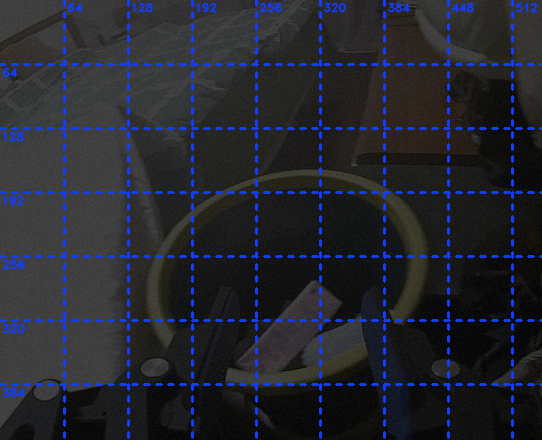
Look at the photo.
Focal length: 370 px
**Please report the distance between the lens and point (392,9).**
~1.43 m.

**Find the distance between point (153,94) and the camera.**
~1.07 m.

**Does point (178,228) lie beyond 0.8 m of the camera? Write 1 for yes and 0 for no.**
0

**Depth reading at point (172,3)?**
~2.81 m.

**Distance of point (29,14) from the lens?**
~2.16 m.

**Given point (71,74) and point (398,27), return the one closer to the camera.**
Point (398,27).

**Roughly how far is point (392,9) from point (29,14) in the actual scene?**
~2.73 m.

